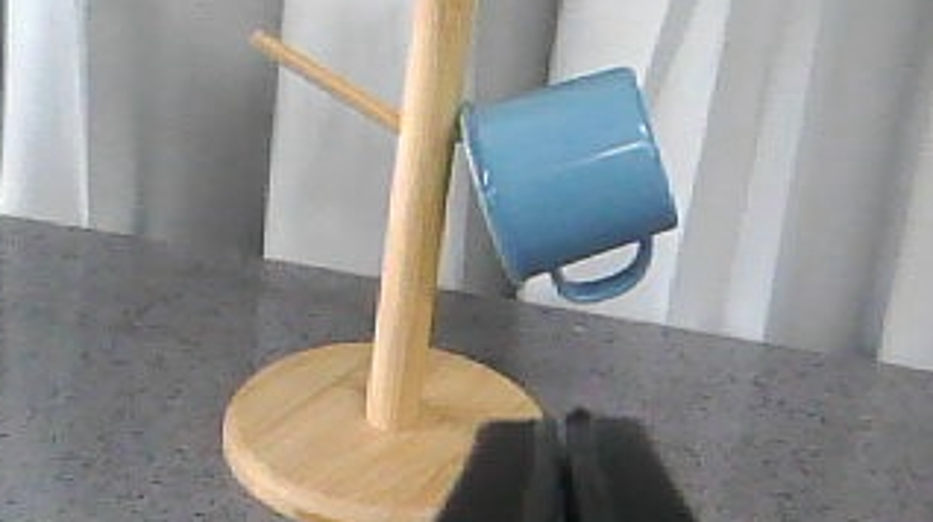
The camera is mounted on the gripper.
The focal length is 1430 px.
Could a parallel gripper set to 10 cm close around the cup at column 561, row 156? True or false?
True

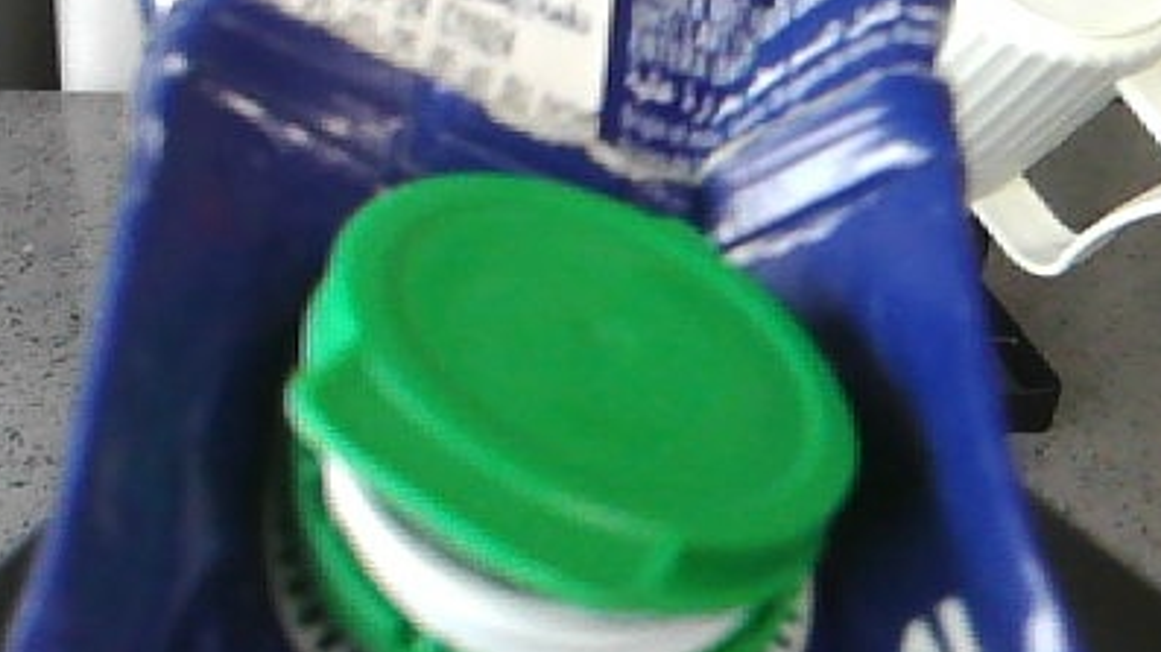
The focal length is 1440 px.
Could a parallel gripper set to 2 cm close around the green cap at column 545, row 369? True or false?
False

